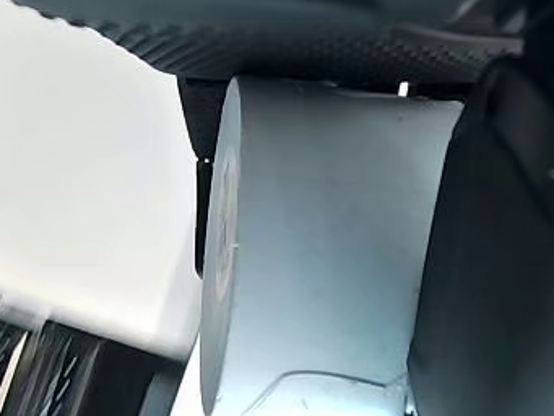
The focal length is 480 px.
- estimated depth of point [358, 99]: 86 millimetres
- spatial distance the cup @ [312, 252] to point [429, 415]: 29 millimetres
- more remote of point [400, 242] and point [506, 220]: point [400, 242]
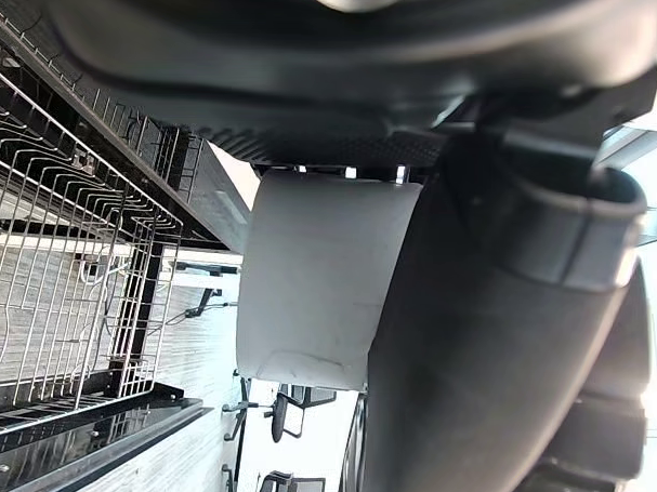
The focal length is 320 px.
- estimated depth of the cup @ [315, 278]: 82 millimetres
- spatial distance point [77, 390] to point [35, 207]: 273 millimetres
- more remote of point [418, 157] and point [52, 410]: point [52, 410]
